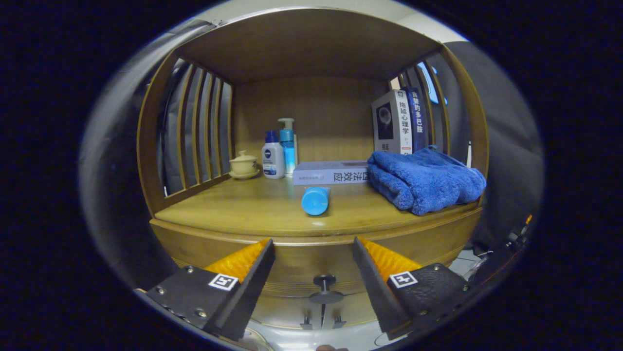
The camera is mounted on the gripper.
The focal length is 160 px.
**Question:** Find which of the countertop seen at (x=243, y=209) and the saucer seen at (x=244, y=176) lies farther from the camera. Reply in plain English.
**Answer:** The saucer is the more distant one.

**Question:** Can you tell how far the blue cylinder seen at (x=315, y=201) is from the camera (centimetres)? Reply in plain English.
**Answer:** Estimated at 17.7 centimeters.

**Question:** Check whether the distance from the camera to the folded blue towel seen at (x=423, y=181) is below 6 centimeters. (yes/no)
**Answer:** No.

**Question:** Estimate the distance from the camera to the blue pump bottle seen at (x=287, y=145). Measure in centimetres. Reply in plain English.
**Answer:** Depth: 40.1 centimeters.

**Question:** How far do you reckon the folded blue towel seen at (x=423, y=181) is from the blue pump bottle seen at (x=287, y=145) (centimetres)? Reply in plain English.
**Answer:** About 33.4 centimeters apart.

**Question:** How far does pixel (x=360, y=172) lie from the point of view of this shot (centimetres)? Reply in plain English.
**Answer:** Approximately 33.0 centimeters.

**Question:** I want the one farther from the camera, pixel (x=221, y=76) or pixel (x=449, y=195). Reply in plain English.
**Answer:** Pixel (x=221, y=76), by depth.

